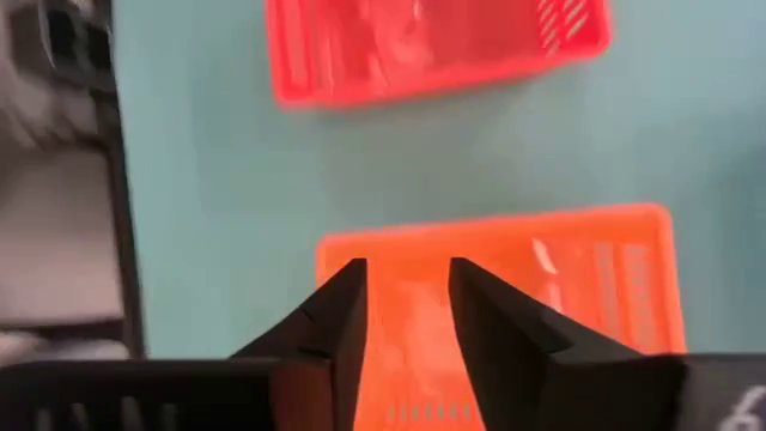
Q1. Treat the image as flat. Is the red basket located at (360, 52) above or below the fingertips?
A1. Above.

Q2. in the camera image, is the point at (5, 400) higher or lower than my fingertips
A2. Lower.

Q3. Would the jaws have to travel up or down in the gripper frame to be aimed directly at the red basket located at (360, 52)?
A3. Up.

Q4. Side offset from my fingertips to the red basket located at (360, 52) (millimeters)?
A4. Left: 22 millimeters.

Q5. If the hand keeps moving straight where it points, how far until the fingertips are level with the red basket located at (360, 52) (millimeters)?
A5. 154 millimeters.

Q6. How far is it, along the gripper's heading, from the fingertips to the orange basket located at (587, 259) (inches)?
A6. 3.5 inches.

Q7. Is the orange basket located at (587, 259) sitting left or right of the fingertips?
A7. Right.

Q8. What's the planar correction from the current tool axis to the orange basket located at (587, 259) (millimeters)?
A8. Right: 99 millimeters; down: 41 millimeters.

